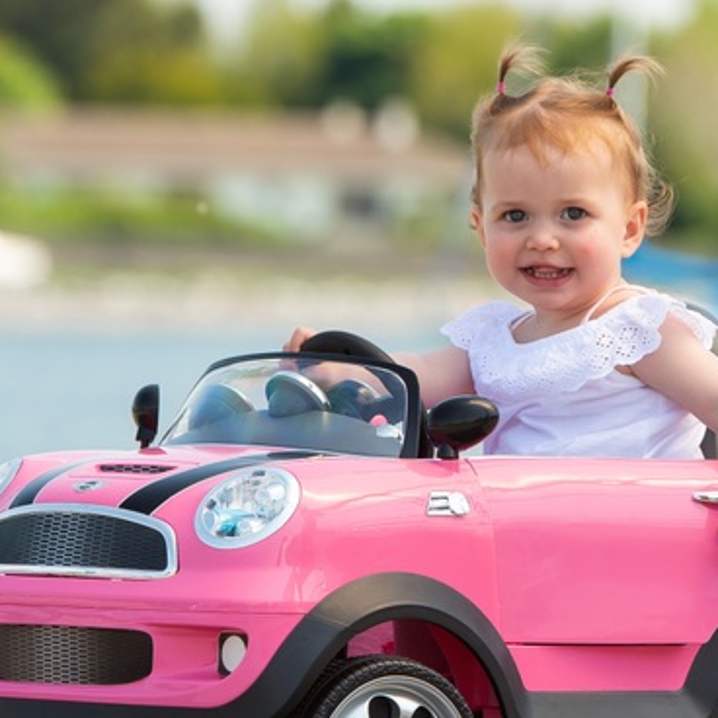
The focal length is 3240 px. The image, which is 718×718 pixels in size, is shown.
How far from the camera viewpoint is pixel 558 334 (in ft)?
25.7

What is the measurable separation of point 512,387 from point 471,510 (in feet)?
2.16

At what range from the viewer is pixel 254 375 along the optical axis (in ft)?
25.2

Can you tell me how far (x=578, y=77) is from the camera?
8.12m

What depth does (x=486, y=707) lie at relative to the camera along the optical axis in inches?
292

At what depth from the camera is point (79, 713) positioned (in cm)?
697

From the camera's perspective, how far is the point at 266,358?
765 centimetres

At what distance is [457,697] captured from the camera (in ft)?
23.4

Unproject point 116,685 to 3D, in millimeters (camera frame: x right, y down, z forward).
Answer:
(-524, 705, 6996)

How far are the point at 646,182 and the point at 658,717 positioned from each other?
4.31 ft

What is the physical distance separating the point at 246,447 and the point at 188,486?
46 cm

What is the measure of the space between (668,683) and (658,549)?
320mm

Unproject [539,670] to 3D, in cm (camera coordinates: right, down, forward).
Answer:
(41, 70, 732)

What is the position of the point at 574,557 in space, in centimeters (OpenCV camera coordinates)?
(49, 45, 736)

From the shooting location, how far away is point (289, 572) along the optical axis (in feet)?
22.8

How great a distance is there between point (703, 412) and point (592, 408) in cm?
28

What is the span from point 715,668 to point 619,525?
435 mm

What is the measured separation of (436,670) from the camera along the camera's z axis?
743 centimetres
